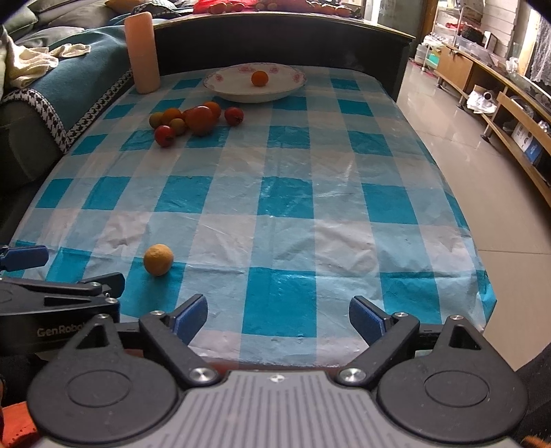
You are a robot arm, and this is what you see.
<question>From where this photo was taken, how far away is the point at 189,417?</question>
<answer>4.1 cm</answer>
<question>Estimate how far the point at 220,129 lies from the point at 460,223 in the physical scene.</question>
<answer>33.7 cm</answer>
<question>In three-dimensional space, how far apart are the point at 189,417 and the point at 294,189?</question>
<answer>24.6 cm</answer>
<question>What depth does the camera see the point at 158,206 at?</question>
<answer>25.2 cm</answer>
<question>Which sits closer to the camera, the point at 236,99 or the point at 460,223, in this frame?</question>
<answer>the point at 460,223</answer>
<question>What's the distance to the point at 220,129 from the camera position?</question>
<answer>33.8 cm</answer>
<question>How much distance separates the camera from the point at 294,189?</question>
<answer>26.7 cm</answer>
